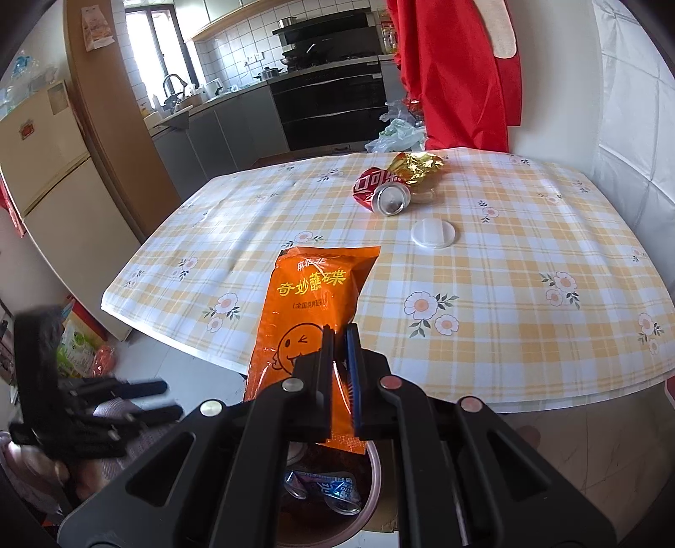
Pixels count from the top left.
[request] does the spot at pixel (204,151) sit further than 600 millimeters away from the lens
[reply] yes
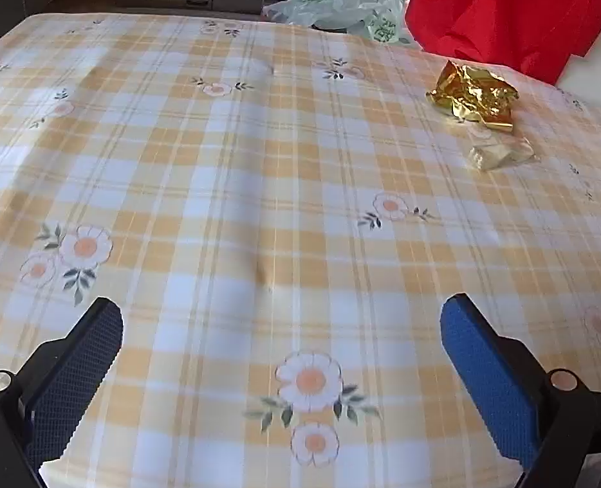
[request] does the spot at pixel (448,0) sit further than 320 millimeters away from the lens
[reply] yes
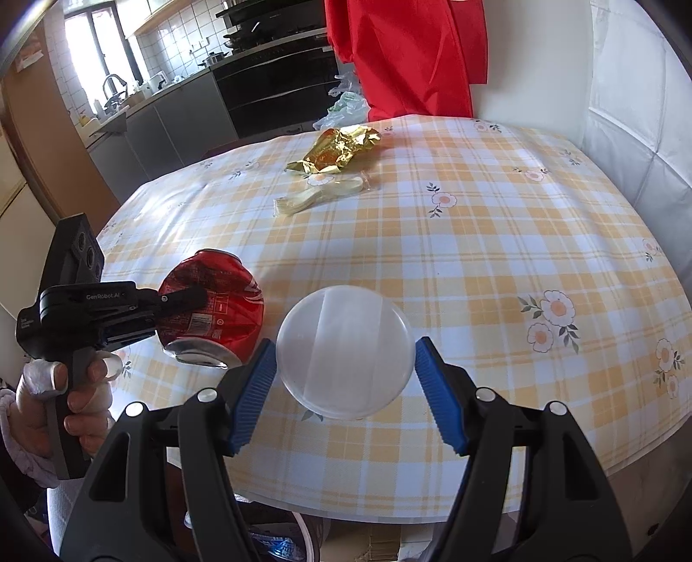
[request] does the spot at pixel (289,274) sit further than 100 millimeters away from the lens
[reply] yes
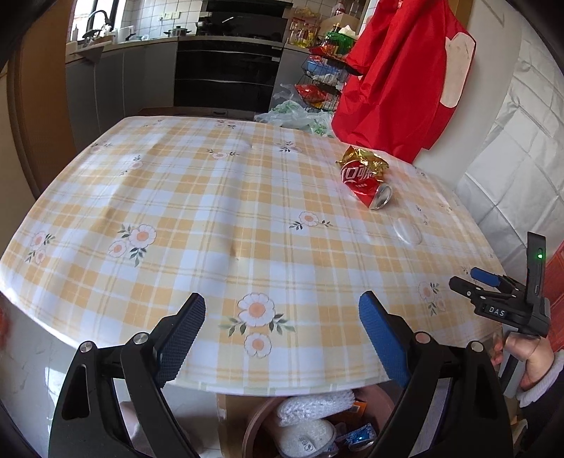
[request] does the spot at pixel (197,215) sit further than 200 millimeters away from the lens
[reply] yes
